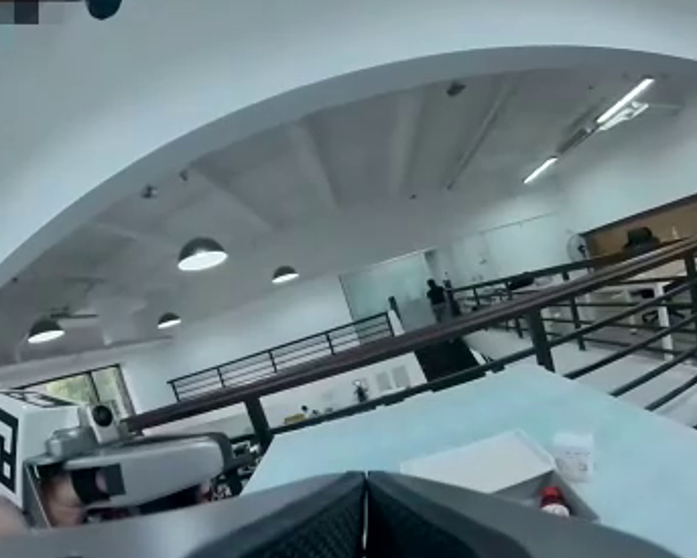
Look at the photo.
- Between the box at (x=484, y=467) and the spot at pixel (x=129, y=228), what's closest to the camera?
= box at (x=484, y=467)
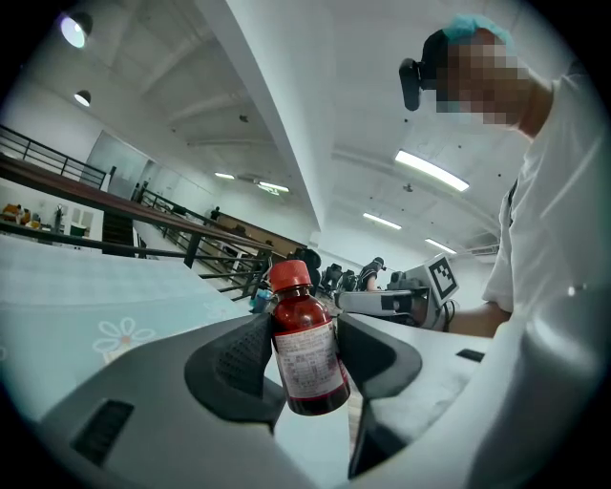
- Between the spot at pixel (x=219, y=167) and the small bottle at (x=307, y=346), what's closest to the camera?
= small bottle at (x=307, y=346)
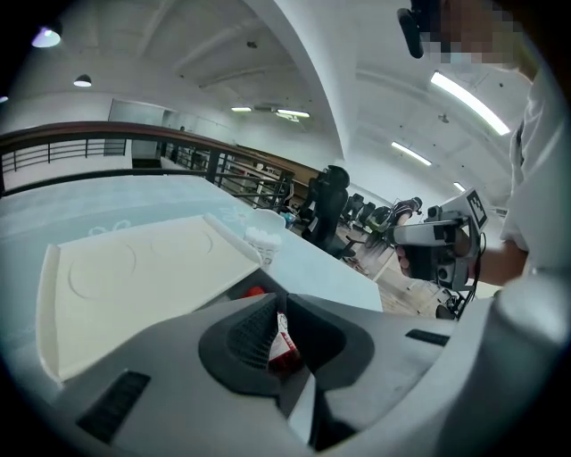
- Between the spot at pixel (x=324, y=319) and the spot at pixel (x=310, y=113), what's closest to the camera?
= spot at pixel (x=324, y=319)
